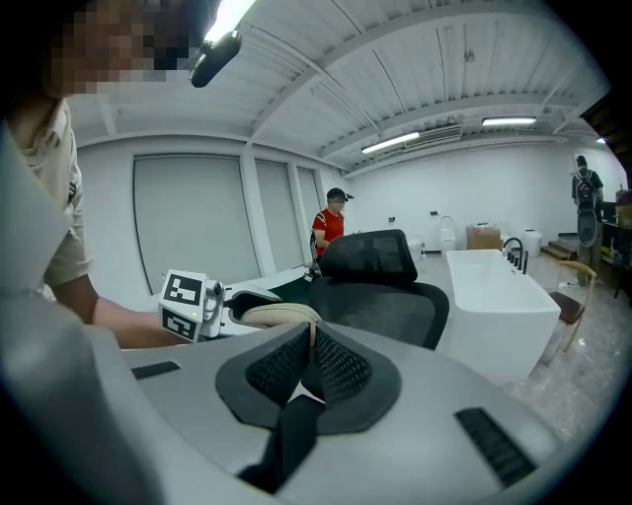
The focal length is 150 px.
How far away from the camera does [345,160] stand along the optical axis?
3718 mm

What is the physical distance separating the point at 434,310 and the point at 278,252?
254.0 centimetres

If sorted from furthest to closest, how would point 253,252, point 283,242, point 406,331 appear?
point 283,242, point 253,252, point 406,331

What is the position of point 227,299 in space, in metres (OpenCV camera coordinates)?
(-0.157, 0.086, 0.234)

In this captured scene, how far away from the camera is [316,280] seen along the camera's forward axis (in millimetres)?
688

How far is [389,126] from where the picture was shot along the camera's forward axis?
81.02 inches

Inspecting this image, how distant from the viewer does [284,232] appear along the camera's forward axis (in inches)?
109.25

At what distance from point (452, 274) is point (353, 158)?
3.784 metres

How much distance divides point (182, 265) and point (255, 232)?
1139 millimetres

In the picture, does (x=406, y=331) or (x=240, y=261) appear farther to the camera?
(x=240, y=261)

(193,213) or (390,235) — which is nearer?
(390,235)

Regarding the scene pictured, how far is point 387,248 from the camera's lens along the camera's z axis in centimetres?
45.6

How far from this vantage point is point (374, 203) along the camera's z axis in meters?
4.021

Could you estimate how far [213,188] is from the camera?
6.183ft

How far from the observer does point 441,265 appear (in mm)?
2559

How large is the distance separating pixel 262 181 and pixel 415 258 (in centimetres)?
366.3

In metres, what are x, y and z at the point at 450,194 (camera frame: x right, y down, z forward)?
(3.183, -1.324, 2.754)

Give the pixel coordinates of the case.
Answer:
(281, 315)
